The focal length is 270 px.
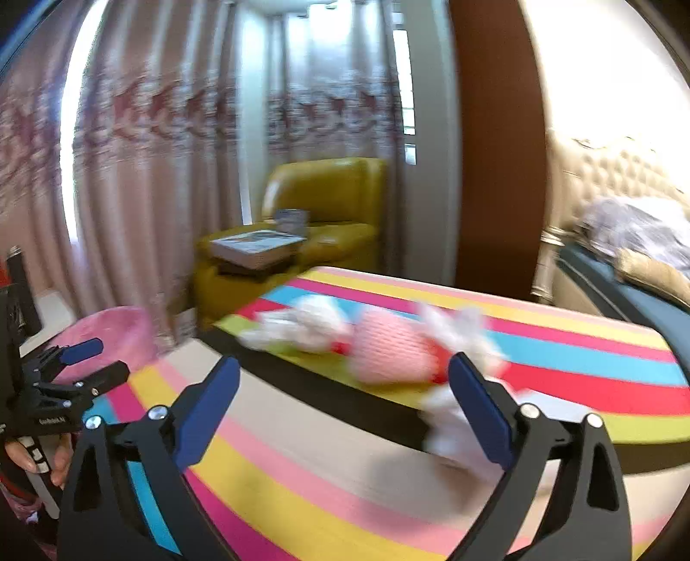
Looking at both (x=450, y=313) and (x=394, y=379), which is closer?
(x=394, y=379)

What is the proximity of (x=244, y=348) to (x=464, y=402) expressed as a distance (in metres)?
0.31

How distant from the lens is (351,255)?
1.12 m

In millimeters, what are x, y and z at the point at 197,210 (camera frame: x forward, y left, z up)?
(1371, 882, 438)

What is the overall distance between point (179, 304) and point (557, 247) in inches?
94.70

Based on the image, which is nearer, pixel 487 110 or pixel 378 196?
pixel 487 110

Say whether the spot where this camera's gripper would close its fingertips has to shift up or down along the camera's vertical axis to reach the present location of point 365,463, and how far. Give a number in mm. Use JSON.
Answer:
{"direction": "down", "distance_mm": 111}

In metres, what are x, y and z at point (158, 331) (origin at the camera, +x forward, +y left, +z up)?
(1.136, 0.984, -0.253)

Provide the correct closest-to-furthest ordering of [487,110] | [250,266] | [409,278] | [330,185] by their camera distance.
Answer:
1. [487,110]
2. [250,266]
3. [330,185]
4. [409,278]

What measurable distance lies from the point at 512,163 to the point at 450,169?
84.1 centimetres

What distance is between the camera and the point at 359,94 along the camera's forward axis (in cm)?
148.3

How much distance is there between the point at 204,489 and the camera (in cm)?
14.9

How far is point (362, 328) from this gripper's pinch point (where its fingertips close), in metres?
0.13

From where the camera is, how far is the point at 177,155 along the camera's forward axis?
1.10 m

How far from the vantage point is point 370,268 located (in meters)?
1.45

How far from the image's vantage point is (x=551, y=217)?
55.34 inches

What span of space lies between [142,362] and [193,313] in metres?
1.17

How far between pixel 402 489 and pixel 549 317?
1.186 feet

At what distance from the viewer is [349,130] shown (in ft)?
5.37

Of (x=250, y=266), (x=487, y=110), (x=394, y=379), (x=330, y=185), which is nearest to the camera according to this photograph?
(x=394, y=379)

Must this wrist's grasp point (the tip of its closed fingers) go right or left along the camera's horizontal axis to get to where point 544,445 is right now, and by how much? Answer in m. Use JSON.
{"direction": "right", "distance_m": 0.054}

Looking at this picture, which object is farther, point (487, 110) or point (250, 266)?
point (250, 266)

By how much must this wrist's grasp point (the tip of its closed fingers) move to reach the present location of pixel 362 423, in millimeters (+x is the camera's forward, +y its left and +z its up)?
(93, -15, -94)

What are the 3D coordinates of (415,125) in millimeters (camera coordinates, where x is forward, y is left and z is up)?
(1275, -396, 896)

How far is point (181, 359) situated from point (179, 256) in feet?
4.08

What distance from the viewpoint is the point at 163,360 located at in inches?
12.02

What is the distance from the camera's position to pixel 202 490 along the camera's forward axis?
5.81 inches
